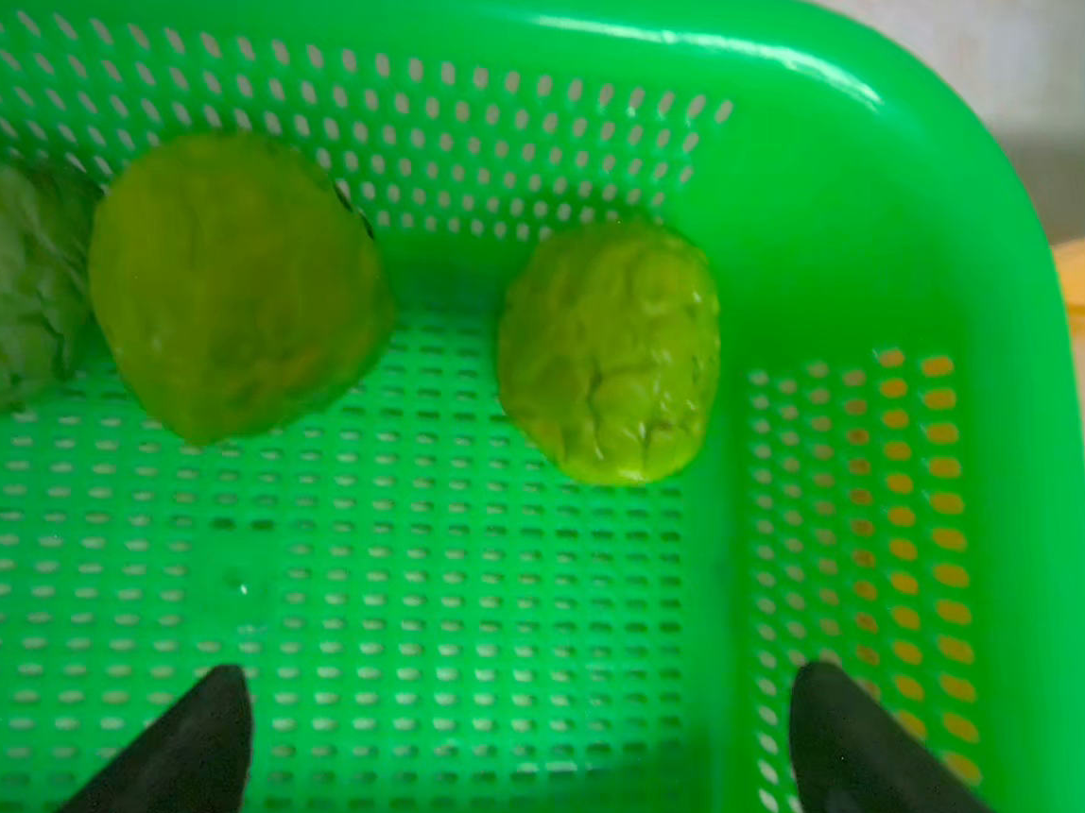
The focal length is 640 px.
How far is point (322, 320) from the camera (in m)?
0.148
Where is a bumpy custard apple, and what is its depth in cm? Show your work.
Location: (607, 333)
Endpoints: (608, 222), (608, 484)
Size in pixels = 484 - 222 = 262 px
Real size ≈ 6.2 cm
Depth = focal length × real size / size in pixels = 640 × 6.2 / 262 = 15.1 cm
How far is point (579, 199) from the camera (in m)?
0.176
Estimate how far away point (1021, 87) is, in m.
0.261
